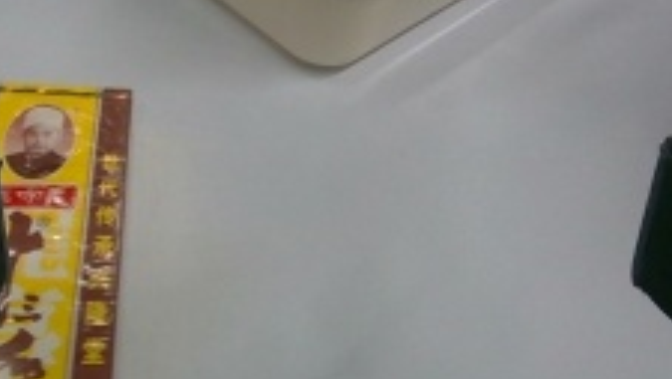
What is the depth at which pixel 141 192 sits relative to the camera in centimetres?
23.1

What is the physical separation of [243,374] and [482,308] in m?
0.09

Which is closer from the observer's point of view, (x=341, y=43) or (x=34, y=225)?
(x=34, y=225)

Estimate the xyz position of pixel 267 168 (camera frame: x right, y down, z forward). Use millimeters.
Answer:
(-27, -8, 252)

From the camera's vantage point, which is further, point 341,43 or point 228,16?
point 228,16

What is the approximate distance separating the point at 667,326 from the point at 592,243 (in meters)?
0.04

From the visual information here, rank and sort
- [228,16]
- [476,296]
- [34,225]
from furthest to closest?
[228,16] > [476,296] > [34,225]

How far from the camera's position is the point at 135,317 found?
0.20 m

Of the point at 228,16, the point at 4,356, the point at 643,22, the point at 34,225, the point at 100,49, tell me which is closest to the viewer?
the point at 4,356

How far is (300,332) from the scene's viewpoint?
21.3 cm

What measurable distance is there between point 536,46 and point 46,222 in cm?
26.2

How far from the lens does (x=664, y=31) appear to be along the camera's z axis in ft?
1.26

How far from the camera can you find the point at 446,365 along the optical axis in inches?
8.68

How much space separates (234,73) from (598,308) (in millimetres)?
170

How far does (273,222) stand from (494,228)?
87mm

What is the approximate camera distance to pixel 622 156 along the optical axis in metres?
0.31

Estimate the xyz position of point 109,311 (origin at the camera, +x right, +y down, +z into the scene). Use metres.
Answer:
(-0.063, 0.034, 0.178)

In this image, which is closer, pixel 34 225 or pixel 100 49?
pixel 34 225

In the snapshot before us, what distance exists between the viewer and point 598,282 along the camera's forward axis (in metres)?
0.26

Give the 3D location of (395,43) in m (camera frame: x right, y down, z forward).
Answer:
(0.029, -0.072, 0.320)

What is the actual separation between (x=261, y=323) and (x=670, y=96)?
0.25 meters

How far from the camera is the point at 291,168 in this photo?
10.05 inches

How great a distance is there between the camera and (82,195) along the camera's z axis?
0.646ft
